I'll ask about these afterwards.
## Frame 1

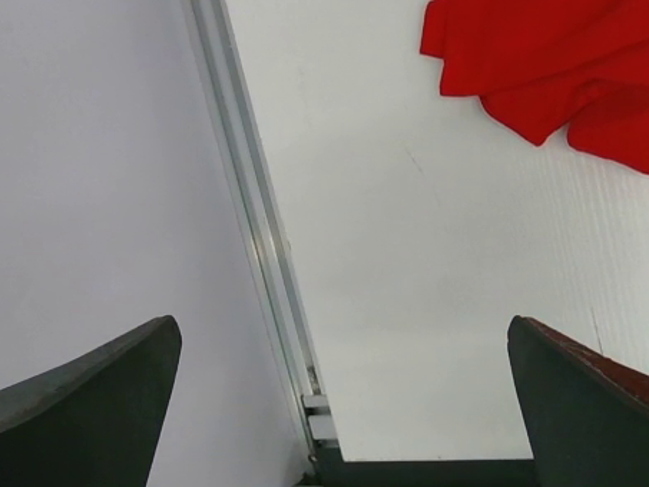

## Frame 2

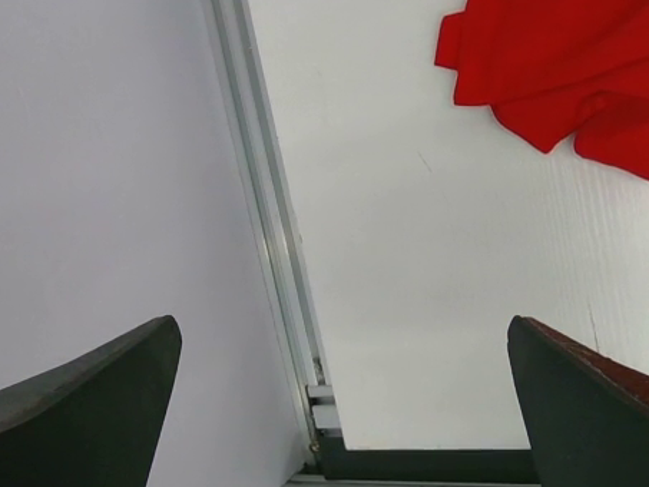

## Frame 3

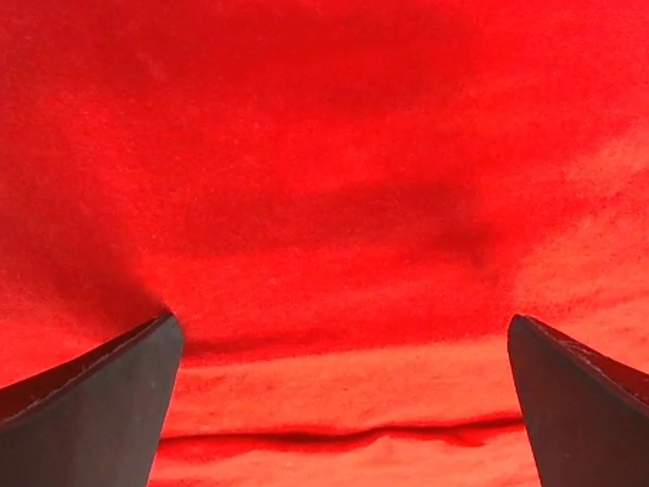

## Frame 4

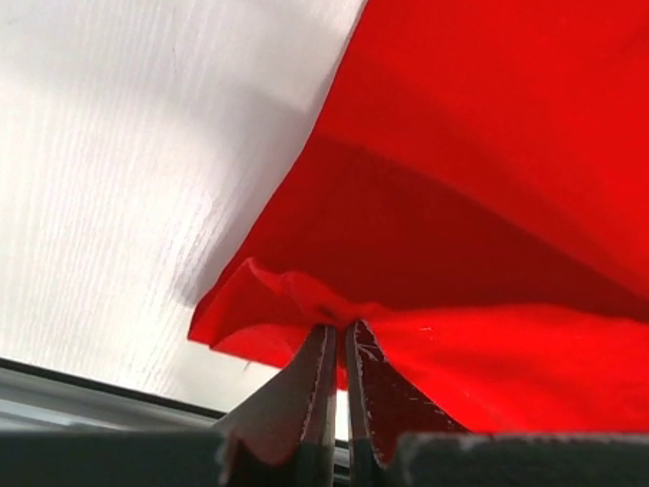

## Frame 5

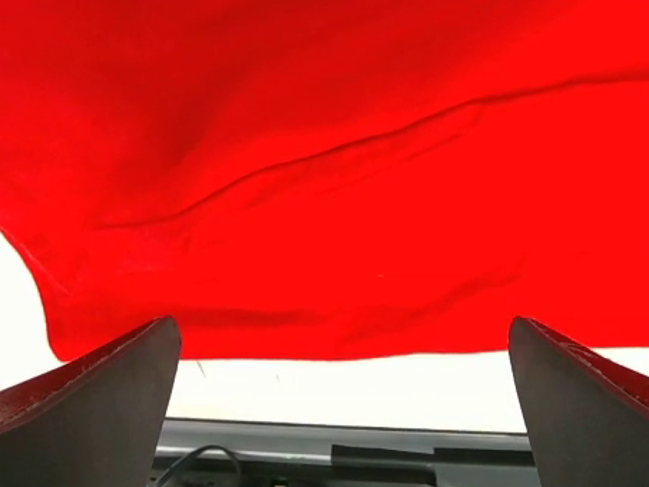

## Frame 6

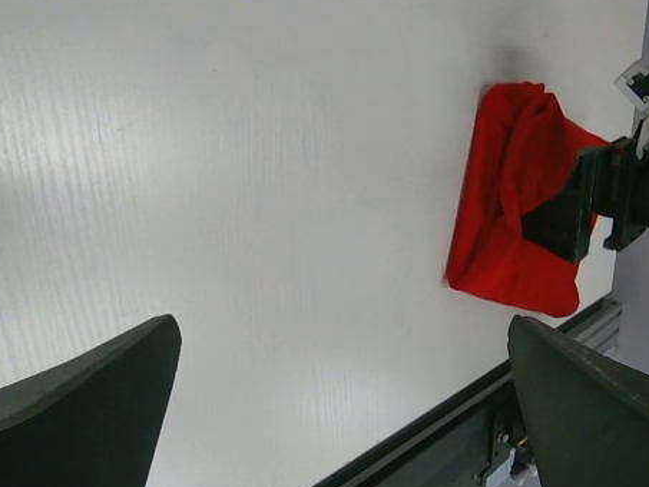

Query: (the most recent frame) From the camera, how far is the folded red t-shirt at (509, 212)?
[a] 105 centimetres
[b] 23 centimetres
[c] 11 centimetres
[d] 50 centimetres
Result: d
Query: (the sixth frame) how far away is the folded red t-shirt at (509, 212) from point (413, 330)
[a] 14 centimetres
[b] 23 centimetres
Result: a
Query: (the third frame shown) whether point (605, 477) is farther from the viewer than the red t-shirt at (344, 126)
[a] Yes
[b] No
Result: b
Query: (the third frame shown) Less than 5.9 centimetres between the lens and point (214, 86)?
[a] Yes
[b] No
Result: b
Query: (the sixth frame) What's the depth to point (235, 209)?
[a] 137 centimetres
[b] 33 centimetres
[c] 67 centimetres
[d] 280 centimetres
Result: b
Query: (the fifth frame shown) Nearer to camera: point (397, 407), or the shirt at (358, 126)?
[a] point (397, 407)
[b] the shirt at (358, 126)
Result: b
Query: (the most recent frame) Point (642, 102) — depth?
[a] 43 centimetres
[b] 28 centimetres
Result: a
